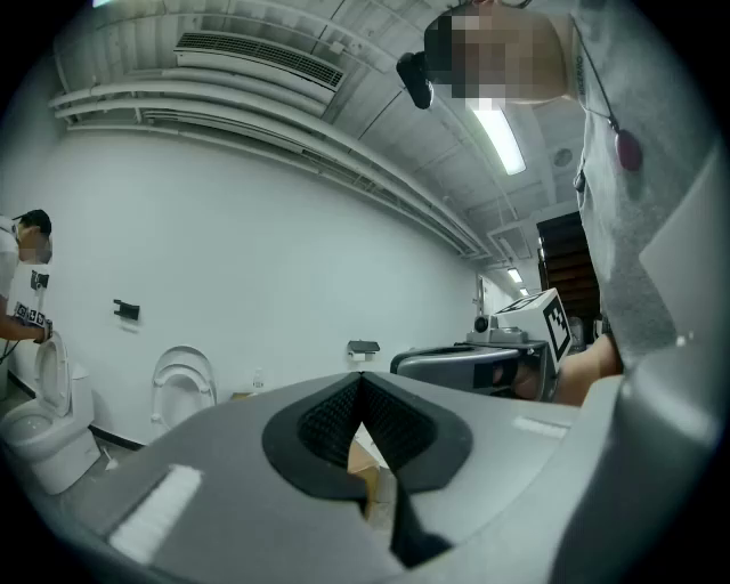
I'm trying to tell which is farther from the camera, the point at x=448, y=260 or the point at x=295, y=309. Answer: point at x=448, y=260
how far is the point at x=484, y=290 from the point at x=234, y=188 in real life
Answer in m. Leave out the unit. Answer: 4.04
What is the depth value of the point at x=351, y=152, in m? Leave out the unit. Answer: 1.33
